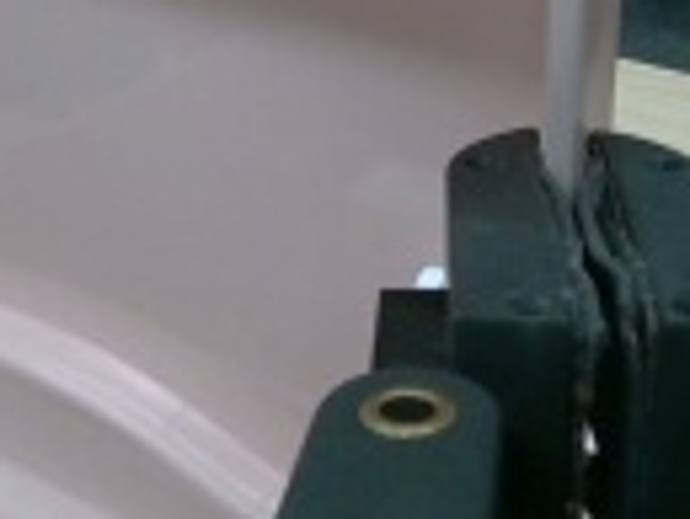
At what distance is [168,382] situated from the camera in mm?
231

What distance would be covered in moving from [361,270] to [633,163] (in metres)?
0.084

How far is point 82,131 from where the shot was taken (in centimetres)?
20.5

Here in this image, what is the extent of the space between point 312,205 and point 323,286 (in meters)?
0.015

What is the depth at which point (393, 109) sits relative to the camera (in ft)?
0.540

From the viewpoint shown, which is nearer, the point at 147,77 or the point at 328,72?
the point at 328,72

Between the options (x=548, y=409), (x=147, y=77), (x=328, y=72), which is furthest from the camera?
(x=147, y=77)

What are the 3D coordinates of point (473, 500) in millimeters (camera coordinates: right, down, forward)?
(7, 13, 63)

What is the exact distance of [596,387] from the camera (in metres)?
0.084

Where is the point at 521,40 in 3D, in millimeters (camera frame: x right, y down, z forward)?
(21, -26, 137)

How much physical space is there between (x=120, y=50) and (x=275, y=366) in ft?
0.198

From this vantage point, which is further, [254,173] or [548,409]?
[254,173]

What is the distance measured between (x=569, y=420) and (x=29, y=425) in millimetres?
190

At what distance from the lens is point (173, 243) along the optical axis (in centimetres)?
20.8

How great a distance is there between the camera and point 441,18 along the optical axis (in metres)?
0.148

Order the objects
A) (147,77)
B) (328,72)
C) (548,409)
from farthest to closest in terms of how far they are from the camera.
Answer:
(147,77)
(328,72)
(548,409)

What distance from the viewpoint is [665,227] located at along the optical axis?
0.289ft

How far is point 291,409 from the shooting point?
21.0cm

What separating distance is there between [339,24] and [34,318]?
4.44 inches

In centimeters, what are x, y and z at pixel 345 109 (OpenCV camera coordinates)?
(0.0, -2.2, 16.9)

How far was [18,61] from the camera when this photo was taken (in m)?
0.204

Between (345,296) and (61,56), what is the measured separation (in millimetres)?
63
